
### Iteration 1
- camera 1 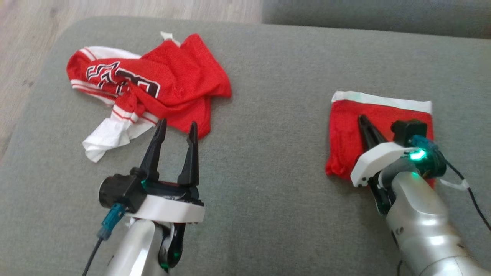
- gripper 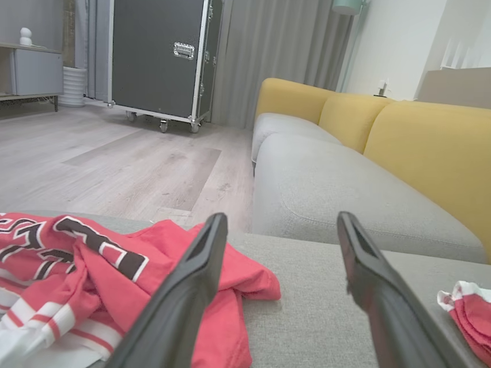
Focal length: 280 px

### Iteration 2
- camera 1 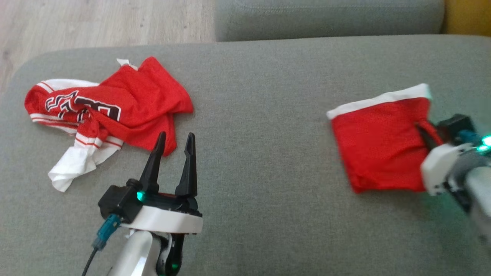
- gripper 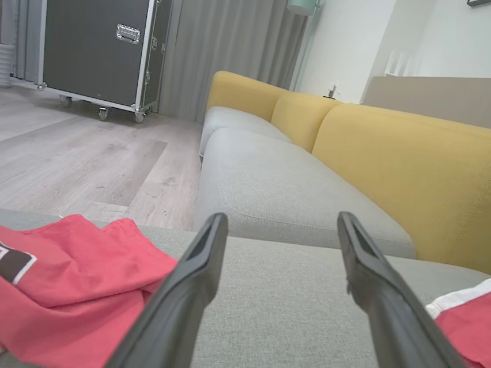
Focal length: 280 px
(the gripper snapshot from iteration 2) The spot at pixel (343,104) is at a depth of 5 feet.
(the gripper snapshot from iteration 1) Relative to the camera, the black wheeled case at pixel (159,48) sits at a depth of 8 feet.
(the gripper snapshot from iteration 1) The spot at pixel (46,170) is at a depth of 5 feet.
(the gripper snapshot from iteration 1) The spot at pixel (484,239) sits 2 feet from the camera.
